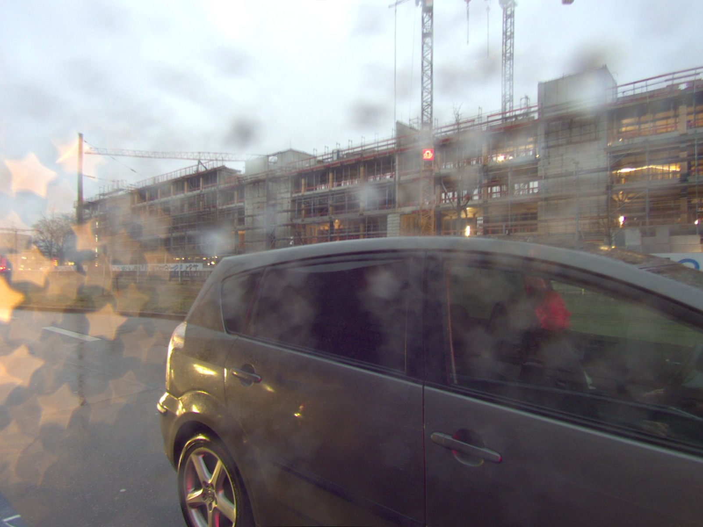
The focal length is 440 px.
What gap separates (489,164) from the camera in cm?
1043

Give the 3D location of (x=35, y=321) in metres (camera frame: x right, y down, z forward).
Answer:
(-8.91, 1.59, 11.82)

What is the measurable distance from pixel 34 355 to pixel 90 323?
450 cm

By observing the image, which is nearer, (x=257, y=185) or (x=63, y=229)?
(x=63, y=229)

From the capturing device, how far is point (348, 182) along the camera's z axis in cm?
5865

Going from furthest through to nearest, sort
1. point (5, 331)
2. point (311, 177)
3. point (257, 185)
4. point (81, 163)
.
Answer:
1. point (257, 185)
2. point (311, 177)
3. point (81, 163)
4. point (5, 331)

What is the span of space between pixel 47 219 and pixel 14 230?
36.1 ft

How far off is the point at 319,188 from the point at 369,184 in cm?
894

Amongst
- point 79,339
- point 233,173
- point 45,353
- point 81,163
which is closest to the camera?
point 45,353

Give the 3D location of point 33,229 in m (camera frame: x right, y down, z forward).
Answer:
(-21.34, -2.26, 28.10)

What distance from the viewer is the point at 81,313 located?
44.4 ft

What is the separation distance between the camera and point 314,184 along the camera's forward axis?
69.4 metres

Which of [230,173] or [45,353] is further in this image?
[230,173]

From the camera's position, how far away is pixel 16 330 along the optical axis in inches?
394

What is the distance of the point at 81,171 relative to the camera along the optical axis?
26.3 meters

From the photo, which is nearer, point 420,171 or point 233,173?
point 420,171

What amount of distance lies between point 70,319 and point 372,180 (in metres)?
46.9

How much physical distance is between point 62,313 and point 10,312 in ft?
7.60

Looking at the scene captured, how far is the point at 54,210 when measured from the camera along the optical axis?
29078 millimetres

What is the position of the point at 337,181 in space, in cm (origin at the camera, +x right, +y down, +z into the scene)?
(-198, -1113, 6093)

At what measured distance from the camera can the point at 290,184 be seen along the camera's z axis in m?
65.5

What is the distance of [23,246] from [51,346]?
118 feet

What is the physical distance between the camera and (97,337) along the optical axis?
908cm
